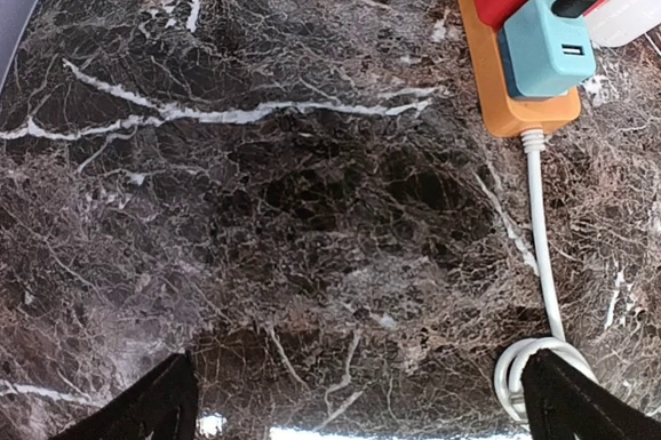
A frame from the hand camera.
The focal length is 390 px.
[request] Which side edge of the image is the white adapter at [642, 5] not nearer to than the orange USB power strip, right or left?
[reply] Left
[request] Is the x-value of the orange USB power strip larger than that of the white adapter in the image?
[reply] No
